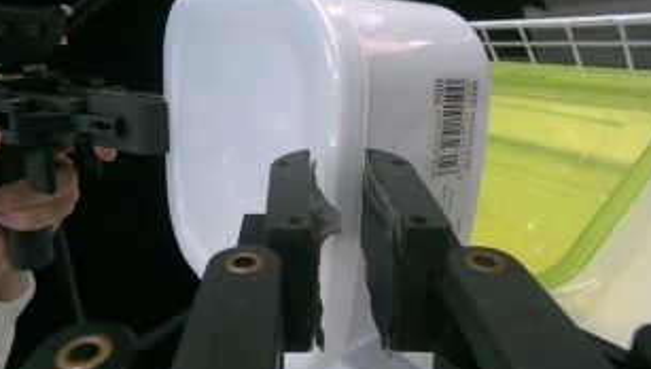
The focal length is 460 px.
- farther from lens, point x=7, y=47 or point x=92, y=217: Point x=92, y=217.
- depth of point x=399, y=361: 441 mm.
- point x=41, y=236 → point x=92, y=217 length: 983 mm.
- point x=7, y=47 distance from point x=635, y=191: 275 mm.
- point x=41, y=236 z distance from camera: 250 mm.
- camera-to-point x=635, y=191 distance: 165 mm.
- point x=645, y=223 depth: 203 mm.
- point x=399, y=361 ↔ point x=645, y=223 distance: 288 mm.
